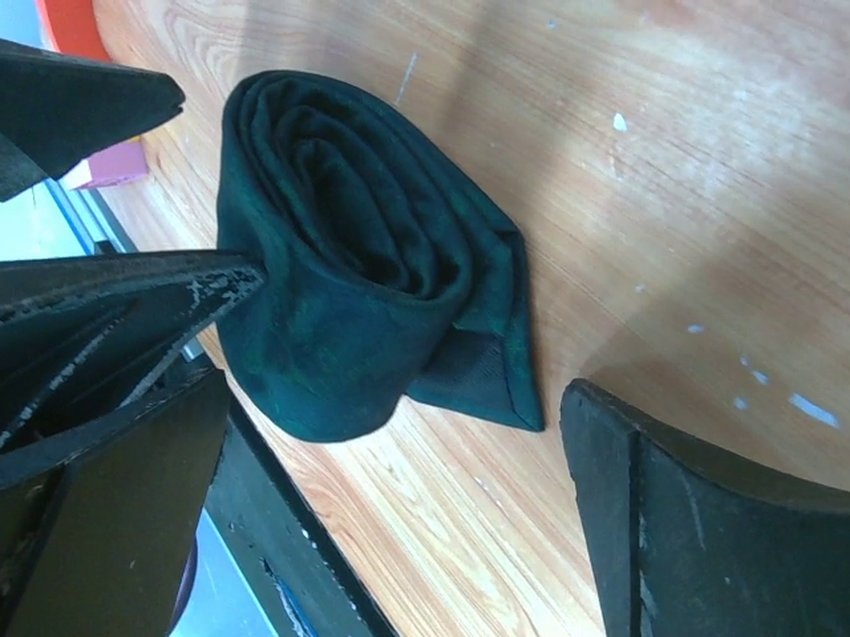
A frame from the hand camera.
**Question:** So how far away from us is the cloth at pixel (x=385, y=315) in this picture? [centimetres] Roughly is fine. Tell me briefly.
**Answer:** Estimated at 14cm.

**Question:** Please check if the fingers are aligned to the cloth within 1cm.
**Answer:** No

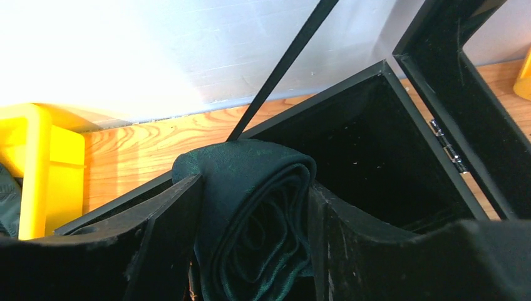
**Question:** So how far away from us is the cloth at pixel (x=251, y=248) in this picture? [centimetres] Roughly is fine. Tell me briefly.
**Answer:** Estimated at 14cm.

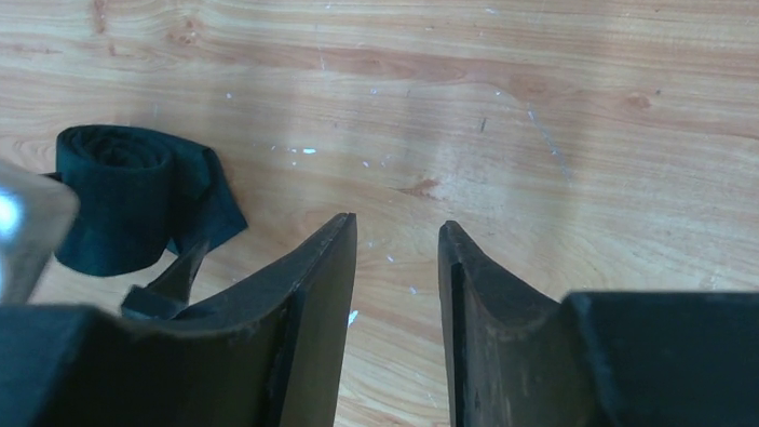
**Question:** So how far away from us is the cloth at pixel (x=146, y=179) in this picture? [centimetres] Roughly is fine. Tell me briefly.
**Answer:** Estimated at 26cm.

